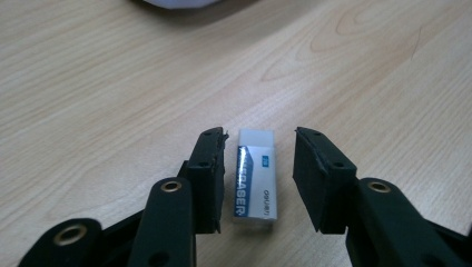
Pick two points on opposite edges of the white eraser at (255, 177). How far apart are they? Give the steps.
Real span ≈ 4.4 cm
Edge pixels: (255, 130), (255, 221)
Apparent span = 221 − 130 = 91 px
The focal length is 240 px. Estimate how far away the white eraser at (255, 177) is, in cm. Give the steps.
Depth = focal length × real span / apparent span = 240 × 4.4 / 91 = 11.6 cm
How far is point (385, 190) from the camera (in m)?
0.066
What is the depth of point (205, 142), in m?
0.085
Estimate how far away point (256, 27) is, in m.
0.177
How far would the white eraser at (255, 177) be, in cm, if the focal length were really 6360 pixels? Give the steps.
Depth = focal length × real span / apparent span = 6360 × 4.4 / 91 = 307.5 cm
